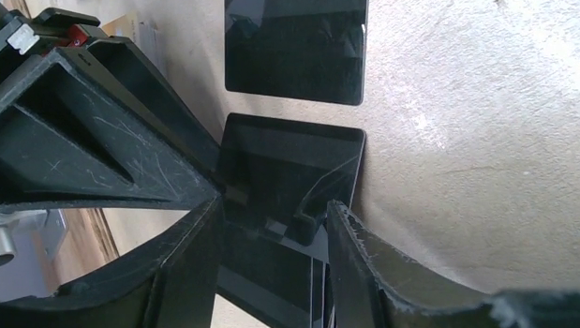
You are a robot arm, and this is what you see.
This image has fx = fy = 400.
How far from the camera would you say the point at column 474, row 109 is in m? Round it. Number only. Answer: 0.12
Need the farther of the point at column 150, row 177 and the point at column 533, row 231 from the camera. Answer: point at column 150, row 177
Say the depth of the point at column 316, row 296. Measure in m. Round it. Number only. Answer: 0.17
